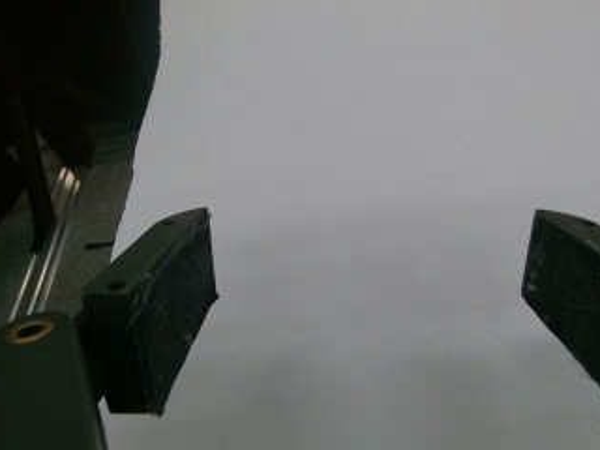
more distant: the surface at (x=235, y=360) or the surface at (x=263, y=137): surface at (x=263, y=137)
camera range gap the surface at (x=559, y=182) over the surface at (x=92, y=304) (millimeters): 93
the surface at (x=389, y=372) distance from viewpoint (millimeters): 129
